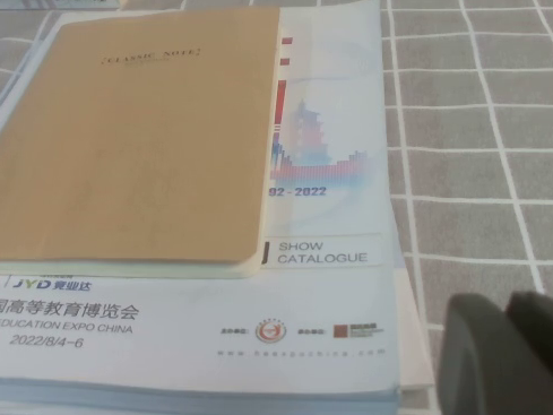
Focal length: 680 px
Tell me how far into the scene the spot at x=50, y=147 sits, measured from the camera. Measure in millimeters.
Roughly 334 mm.
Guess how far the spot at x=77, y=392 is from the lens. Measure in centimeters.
Roughly 24.4 cm.
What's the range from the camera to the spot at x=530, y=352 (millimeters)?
Roughly 94 mm.
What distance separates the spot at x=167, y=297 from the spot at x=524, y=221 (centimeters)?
Roughly 16.5 cm.
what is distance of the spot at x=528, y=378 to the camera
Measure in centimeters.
Roughly 8.6 cm.
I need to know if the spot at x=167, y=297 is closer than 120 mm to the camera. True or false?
False.
